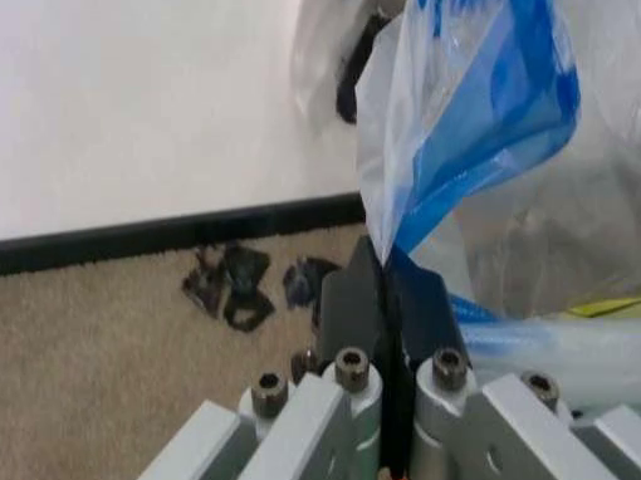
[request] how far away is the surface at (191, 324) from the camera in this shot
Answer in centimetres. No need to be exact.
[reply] 57 cm
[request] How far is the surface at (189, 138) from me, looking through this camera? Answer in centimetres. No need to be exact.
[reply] 51 cm
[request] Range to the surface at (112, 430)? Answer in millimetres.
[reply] 495 mm
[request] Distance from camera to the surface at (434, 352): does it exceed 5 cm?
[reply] yes
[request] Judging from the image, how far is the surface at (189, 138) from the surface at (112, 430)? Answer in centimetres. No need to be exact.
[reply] 28 cm
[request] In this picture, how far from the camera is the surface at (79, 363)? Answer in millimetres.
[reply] 532 mm
